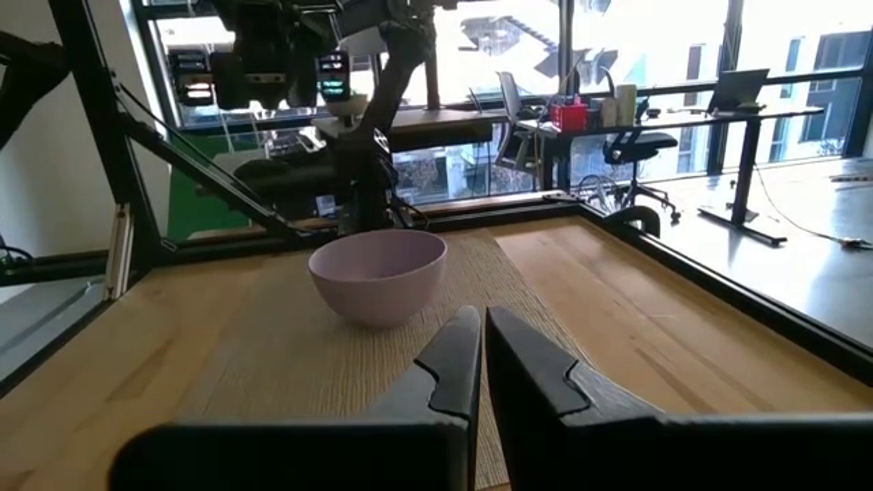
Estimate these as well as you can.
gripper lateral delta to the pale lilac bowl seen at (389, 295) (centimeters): left by 6.2
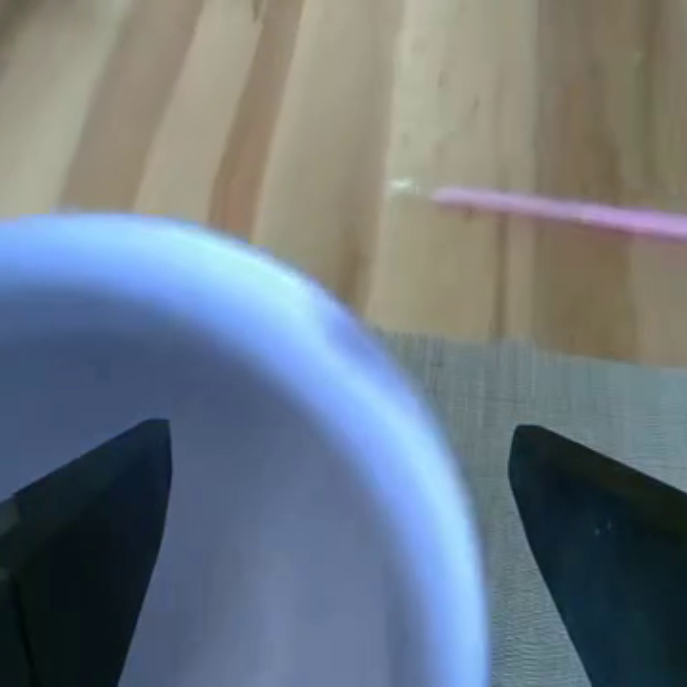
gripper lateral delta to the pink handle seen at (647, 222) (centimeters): right by 11.5
